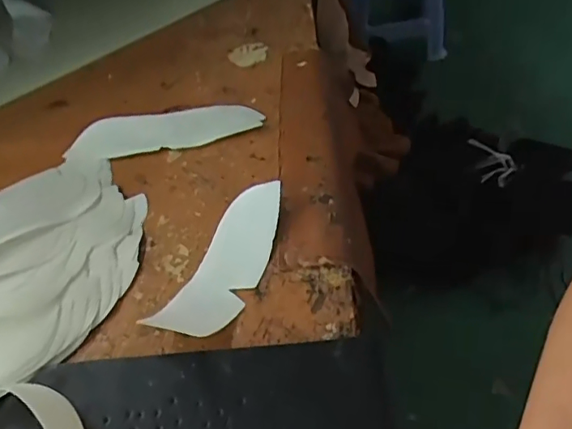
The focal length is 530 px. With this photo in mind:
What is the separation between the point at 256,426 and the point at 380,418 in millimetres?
80

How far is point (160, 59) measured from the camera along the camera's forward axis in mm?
680

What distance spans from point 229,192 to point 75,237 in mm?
147

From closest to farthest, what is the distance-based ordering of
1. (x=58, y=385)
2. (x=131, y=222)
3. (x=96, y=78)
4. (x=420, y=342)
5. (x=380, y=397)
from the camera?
(x=380, y=397), (x=58, y=385), (x=131, y=222), (x=96, y=78), (x=420, y=342)

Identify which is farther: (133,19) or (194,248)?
(133,19)

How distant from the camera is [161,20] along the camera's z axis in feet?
2.876

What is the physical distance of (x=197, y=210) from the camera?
1.673 ft

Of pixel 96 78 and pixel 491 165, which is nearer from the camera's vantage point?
pixel 96 78

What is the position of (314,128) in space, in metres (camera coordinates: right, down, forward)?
(0.029, -0.088, 0.546)

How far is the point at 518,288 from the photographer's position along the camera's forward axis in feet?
3.844

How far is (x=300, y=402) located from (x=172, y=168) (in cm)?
29.2

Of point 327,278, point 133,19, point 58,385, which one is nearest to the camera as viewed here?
point 58,385

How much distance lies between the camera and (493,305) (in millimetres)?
1181

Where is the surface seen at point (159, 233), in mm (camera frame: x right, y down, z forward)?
(-118, 18, 496)

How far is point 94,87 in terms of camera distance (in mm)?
663

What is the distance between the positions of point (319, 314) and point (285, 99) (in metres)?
0.280

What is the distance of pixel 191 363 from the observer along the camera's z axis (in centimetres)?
38.2

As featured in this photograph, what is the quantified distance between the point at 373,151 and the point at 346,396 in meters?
0.942

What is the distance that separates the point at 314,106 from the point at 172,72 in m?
0.200

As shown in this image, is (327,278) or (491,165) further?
(491,165)

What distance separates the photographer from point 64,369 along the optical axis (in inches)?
15.08

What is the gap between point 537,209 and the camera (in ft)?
3.897

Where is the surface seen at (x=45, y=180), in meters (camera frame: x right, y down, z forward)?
(-0.241, -0.035, 0.536)
